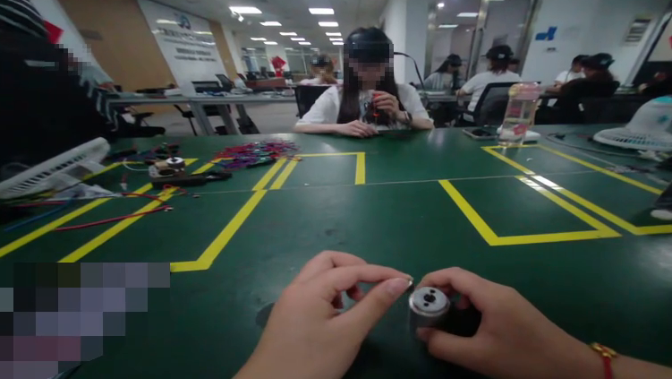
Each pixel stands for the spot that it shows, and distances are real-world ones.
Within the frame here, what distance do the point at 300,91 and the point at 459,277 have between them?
98.78 inches

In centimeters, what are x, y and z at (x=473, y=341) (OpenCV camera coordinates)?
(9.3, 13.7, 16.3)

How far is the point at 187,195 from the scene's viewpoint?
0.610 meters

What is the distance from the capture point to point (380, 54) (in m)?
1.176

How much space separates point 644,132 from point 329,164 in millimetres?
890

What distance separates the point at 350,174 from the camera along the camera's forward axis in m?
0.643

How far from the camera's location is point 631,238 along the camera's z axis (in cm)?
30.2

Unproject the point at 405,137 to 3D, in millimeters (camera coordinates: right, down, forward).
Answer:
(259, -251, 1009)

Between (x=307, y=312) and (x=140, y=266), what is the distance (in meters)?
0.257

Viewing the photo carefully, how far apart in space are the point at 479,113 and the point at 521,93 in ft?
5.820

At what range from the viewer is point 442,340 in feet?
0.576

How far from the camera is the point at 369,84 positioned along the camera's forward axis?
113.1cm

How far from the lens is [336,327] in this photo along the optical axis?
0.520 ft

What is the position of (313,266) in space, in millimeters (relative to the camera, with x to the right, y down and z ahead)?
(-16, 78, 213)

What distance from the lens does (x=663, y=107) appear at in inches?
24.09

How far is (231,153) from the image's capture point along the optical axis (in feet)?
2.849
